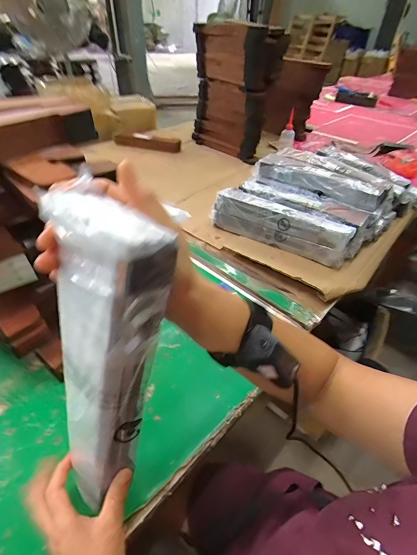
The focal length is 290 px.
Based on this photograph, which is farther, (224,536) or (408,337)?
(408,337)

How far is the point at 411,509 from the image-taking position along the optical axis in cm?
22.0

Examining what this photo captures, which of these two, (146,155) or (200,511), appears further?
(146,155)

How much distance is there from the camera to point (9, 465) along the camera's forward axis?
0.410 metres

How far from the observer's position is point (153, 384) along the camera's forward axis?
0.505 metres

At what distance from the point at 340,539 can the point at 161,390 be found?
1.041ft

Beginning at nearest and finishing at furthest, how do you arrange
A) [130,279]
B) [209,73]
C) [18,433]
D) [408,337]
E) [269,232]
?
[130,279], [18,433], [269,232], [209,73], [408,337]

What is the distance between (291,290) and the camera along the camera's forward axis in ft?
2.282

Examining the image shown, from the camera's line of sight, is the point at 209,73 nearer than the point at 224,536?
No

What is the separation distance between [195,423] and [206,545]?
20.5 cm

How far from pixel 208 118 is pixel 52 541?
4.632ft

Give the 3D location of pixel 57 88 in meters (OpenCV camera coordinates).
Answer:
(-0.621, -0.781, 1.214)

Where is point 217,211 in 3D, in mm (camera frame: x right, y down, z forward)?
(25, -186, 829)

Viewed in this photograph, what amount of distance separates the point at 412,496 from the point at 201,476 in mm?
384

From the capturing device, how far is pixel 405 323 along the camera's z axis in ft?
4.123

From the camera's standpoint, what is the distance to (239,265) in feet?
2.482

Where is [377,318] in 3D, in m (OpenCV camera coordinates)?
(0.728, 0.178, 1.266)

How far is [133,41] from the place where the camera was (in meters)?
2.257

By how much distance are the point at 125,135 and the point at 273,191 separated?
821mm

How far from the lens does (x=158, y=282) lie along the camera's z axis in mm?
210

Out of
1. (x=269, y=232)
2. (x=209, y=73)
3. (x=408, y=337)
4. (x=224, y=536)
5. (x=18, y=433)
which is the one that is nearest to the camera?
(x=18, y=433)

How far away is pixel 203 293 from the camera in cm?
26.3

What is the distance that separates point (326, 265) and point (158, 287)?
646 millimetres
